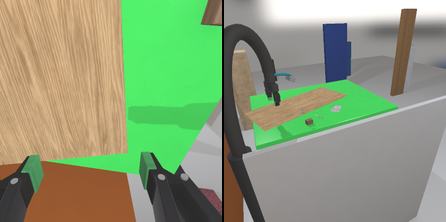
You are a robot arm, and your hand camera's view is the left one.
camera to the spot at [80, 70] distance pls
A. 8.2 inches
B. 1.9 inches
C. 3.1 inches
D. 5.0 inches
A
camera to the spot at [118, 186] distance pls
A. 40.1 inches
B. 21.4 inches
B
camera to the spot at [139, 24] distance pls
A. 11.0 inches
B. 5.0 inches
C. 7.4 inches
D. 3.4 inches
C
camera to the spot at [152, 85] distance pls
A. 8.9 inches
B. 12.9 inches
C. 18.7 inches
A
